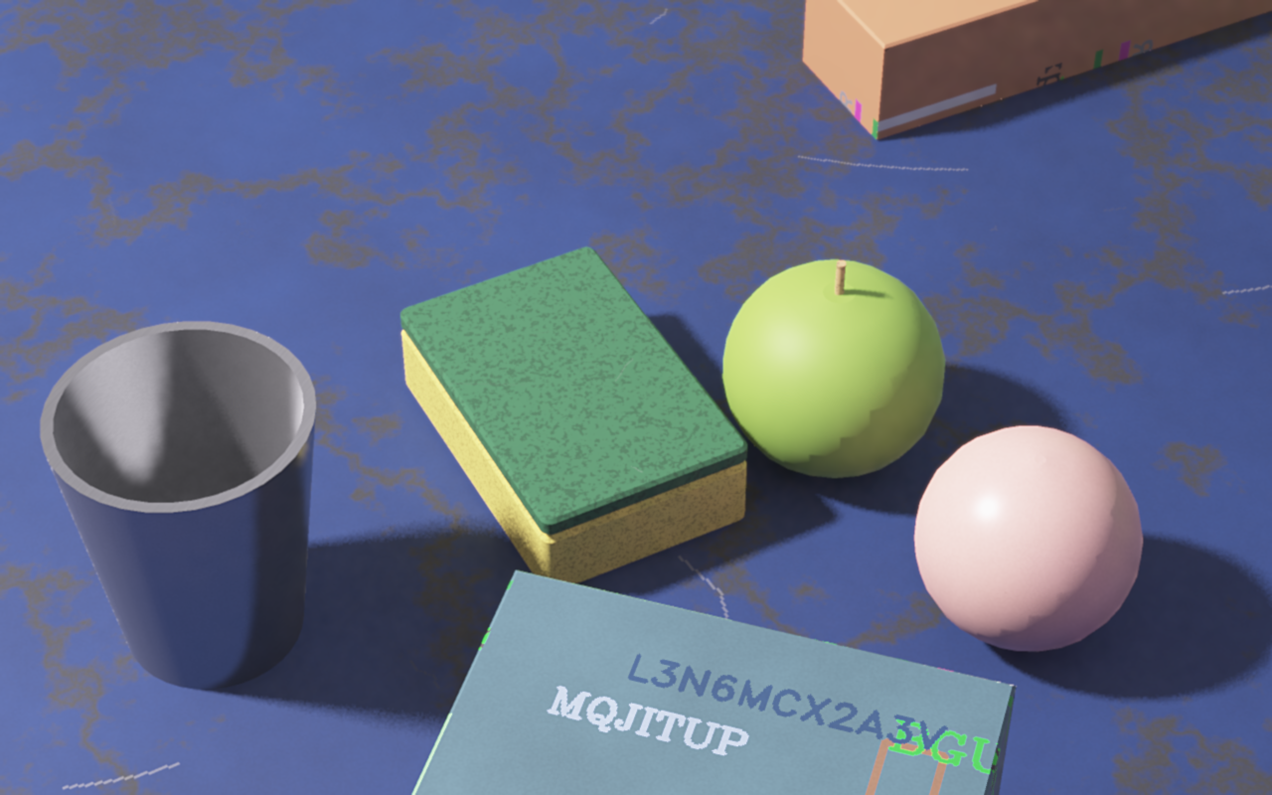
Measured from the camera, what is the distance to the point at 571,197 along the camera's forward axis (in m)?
0.785

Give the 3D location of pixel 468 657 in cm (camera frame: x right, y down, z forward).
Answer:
(-4.3, 6.7, 65.2)

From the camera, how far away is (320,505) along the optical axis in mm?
691

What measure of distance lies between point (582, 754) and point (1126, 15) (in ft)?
1.287

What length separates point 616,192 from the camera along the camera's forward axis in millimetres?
787

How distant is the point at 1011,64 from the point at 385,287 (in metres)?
0.215

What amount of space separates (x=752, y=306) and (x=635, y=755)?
0.183 meters

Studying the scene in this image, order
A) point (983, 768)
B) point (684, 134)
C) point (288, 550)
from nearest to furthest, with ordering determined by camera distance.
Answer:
1. point (983, 768)
2. point (288, 550)
3. point (684, 134)

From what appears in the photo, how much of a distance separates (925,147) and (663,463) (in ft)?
0.624

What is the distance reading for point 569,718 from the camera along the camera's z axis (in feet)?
1.755

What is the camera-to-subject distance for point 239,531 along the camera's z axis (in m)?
0.598

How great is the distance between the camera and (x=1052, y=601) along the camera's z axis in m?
0.618

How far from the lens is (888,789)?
0.521m

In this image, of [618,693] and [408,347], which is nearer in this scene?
[618,693]

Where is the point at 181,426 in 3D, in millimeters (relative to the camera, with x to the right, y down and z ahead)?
(-116, 7, 647)

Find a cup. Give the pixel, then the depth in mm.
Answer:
(184,442), 650 mm

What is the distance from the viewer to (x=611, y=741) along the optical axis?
53.0 centimetres
